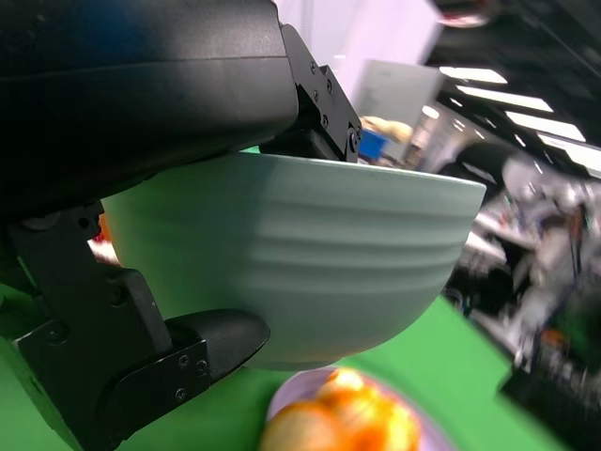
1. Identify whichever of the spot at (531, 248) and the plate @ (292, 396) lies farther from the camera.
the spot at (531, 248)
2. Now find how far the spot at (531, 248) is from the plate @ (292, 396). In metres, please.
2.80 meters
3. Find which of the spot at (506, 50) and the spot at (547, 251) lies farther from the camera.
the spot at (506, 50)
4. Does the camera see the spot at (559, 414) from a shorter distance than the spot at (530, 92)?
yep
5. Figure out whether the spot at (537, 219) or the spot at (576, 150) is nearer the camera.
the spot at (537, 219)
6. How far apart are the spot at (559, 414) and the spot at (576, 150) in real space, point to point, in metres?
5.26 meters
